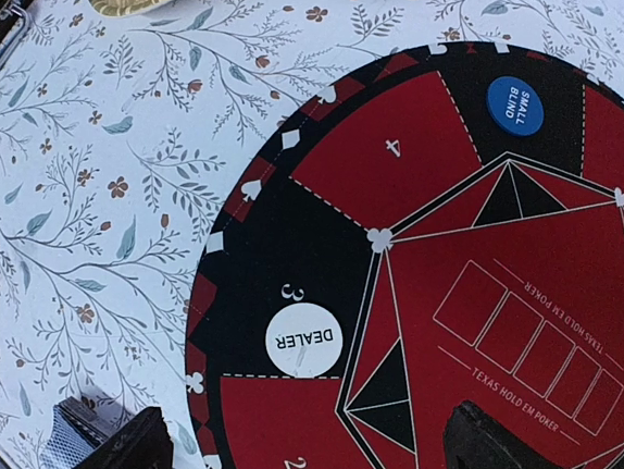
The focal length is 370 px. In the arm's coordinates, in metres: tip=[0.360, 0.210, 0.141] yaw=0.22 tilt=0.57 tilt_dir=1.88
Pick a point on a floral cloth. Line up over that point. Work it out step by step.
Floral cloth: pixel (103, 150)
Going straight down, the gripper lands at: (319, 351)
Offset right in the image ≈ -0.159 m
Offset up in the image ≈ 0.143 m
Image right, in the arm's axes = (cos(yaw), sin(yaw)) = (cos(0.22), sin(0.22)) = (0.976, 0.218)
Image up, in the arm's axes = (-sin(yaw), cos(yaw)) = (-0.218, 0.976)
Move = offset right × image right + offset up × image up = -0.159 × (0.976, 0.218) + 0.143 × (-0.218, 0.976) = (-0.186, 0.105) m
Target = tip + move = (0.360, 0.210) + (-0.186, 0.105) = (0.174, 0.315) m
Distance to move = √((-0.186)² + 0.105²) = 0.214 m
Lined up before moving (within 0.02 m)? 0.214 ≥ 0.02, so no
